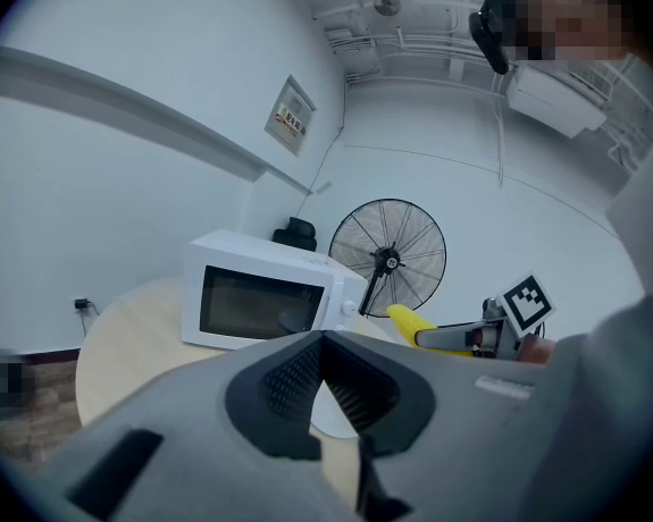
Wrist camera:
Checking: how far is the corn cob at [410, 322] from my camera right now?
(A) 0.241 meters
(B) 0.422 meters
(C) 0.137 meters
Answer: (A) 0.241 meters
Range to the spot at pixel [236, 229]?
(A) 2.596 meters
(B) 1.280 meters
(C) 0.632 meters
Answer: (B) 1.280 meters
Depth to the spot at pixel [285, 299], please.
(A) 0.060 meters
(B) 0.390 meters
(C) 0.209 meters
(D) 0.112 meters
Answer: (B) 0.390 meters
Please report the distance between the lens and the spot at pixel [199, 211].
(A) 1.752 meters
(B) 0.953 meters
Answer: (B) 0.953 meters
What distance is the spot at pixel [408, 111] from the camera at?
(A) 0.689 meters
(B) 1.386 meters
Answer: (B) 1.386 meters
